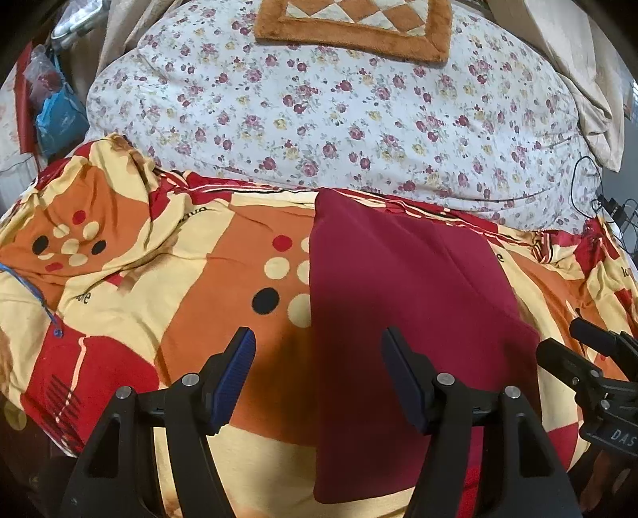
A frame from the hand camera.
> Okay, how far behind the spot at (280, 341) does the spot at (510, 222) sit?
23.1 centimeters, approximately.
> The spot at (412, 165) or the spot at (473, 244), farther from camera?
I'd go with the spot at (412, 165).
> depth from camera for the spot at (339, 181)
Roughly 42.8 centimeters from the viewpoint.
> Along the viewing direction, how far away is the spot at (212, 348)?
Close to 19.6 centimeters.
